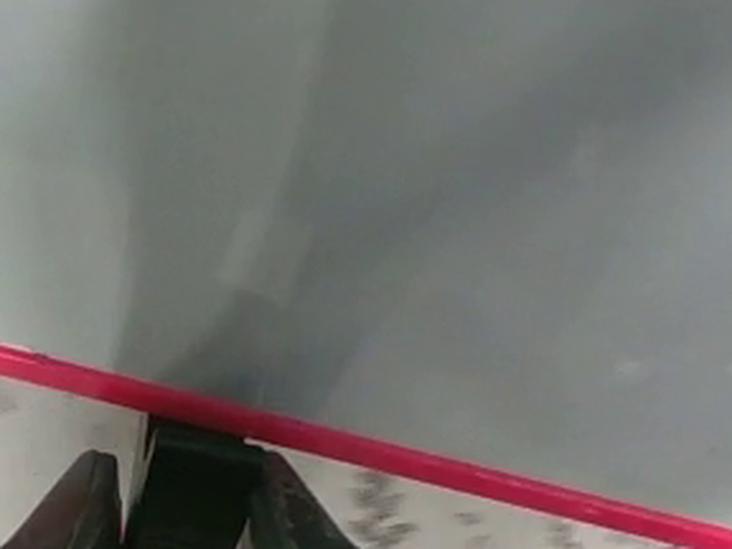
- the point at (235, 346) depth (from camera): 6.3 inches
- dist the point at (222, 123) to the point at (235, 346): 1.3 inches
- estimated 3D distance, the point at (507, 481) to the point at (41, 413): 2.8 inches
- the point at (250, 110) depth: 6.0 inches
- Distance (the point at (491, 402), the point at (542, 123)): 1.6 inches
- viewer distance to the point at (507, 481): 6.7 inches
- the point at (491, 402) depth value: 6.6 inches
